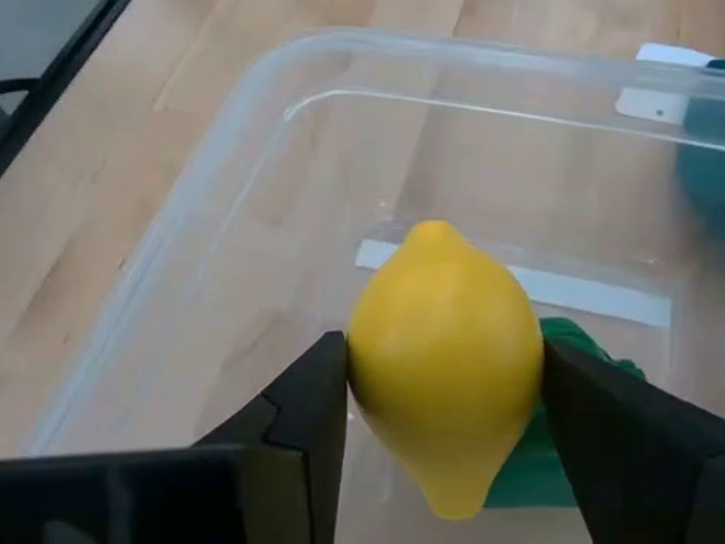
### distance camera the yellow lemon located at (446, 363)
[a] 0.19 metres
[b] 0.09 metres
[c] 0.13 metres
[b] 0.09 metres

### Is the distance from the camera to the point at (521, 351) smaller than the distance from the camera to the point at (281, 231)?
[a] No
[b] Yes
[b] Yes

### Is the point at (660, 467) farther from the camera than the point at (252, 268)?
[a] Yes
[b] No
[b] No

### 0.3 metres — is the point at (123, 398) closer than that to the camera?
[a] Yes
[b] No
[a] Yes

### What depth would a depth sensor at the camera report for the point at (351, 180)?
[a] 0.21 metres
[b] 0.67 metres
[c] 0.38 metres
[a] 0.21 metres

### Please determine how far apart the yellow lemon located at (446, 363) and the point at (142, 182) are.
[a] 0.10 metres
[b] 0.38 metres
[c] 0.19 metres
[c] 0.19 metres

